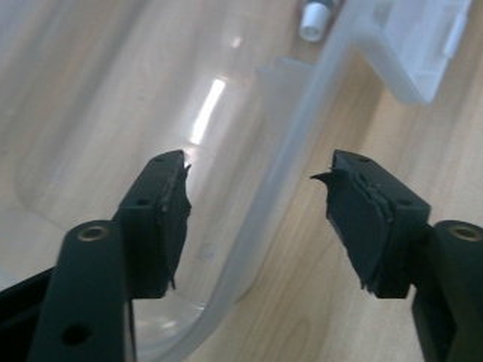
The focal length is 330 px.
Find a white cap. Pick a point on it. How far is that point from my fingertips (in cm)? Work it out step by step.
Where the fingertips would meet: pixel (263, 187), depth: about 11.2 cm
White cap: pixel (314, 20), depth: about 18.9 cm
Forward = object depth - fingertip depth = 18.9 - 11.2 = 7.7 cm
Right of the fingertips: about 3.7 cm
Down from the fingertips: about -9.5 cm
Distance = sqrt(forward^2 + right^2 + down^2) = sqrt(7.7^2 + 3.7^2 + (-9.5)^2) = 12.8 cm
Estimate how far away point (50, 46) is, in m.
0.241
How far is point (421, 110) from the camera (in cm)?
18.2
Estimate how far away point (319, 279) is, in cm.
16.9
